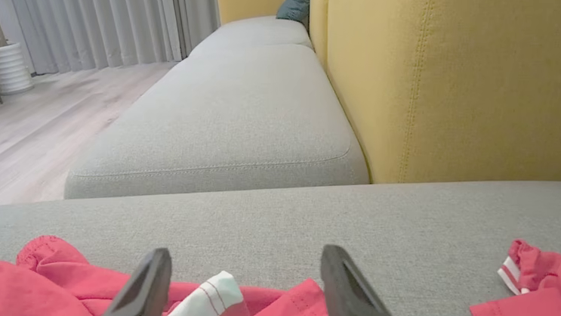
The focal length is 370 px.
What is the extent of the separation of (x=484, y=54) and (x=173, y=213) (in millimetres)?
423

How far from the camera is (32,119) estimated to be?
2284 millimetres

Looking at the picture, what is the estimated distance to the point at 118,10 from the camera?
3.61 metres

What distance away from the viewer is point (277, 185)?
630mm

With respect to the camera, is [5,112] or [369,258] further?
[5,112]

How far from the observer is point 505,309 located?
24.1 cm

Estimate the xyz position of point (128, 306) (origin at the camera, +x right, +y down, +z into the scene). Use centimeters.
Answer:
(-3.4, 3.3, 7.7)

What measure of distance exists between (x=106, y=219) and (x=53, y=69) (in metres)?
4.13

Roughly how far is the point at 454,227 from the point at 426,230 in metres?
0.03

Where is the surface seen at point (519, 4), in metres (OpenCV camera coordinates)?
(0.271, -0.171, 0.483)

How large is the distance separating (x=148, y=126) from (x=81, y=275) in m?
0.54

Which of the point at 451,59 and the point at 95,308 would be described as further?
the point at 451,59

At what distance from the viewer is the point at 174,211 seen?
0.42 meters

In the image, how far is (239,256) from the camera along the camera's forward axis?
0.32 m

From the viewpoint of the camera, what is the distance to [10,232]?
0.40m

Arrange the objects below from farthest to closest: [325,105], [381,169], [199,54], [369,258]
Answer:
[199,54] > [325,105] > [381,169] > [369,258]

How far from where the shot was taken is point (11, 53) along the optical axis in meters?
2.98

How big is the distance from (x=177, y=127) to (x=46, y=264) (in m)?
0.50

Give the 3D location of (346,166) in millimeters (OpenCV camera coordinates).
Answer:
(112, 17, 655)

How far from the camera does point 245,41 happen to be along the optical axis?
1724 mm

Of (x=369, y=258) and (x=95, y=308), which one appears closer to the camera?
(x=95, y=308)

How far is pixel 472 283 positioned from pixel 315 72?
92.0 cm

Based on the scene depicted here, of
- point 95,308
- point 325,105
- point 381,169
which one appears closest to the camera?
point 95,308
